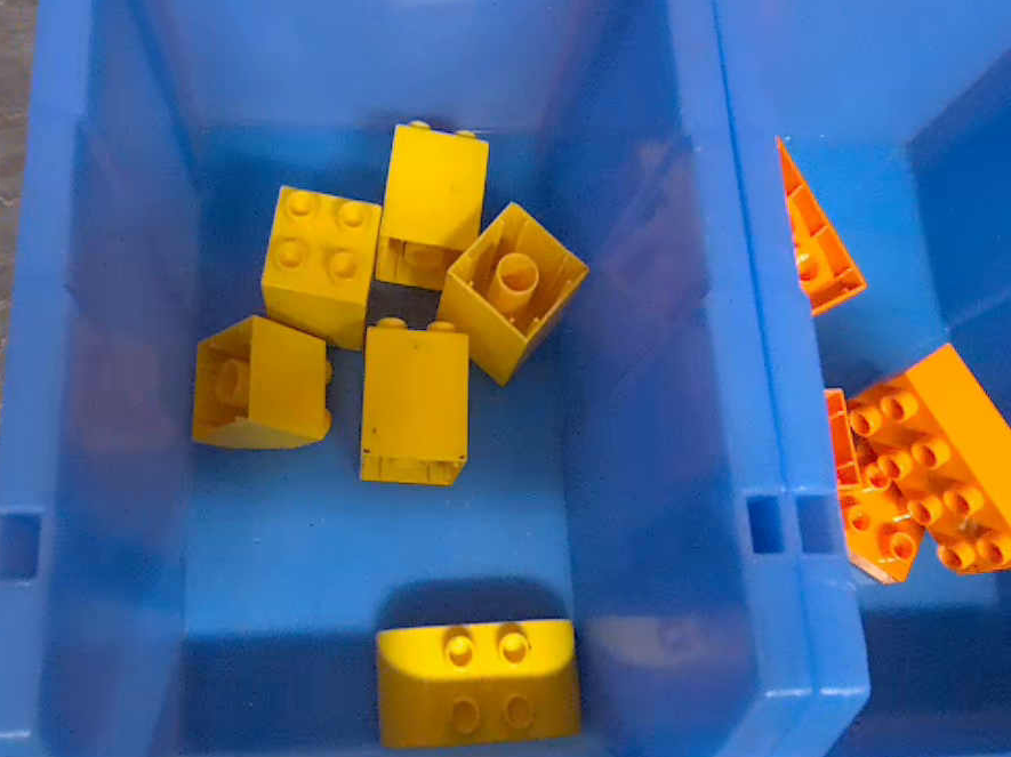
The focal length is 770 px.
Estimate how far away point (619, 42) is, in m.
0.211
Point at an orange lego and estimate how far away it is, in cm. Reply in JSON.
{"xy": [949, 452], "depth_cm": 23.2}
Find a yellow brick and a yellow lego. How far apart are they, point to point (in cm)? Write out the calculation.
Yellow brick: pixel (515, 276), depth ≈ 24.0 cm
Yellow lego: pixel (476, 685), depth ≈ 22.6 cm
Difference in the image plane ≈ 11.5 cm
Depth difference = 24.0 − 22.6 = 1.4 cm
Total distance = √(difference in the image plane² + depth difference²) = √(11.5² + 1.4²) = 11.6 cm
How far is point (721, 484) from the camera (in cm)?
15.9
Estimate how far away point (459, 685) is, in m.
0.226
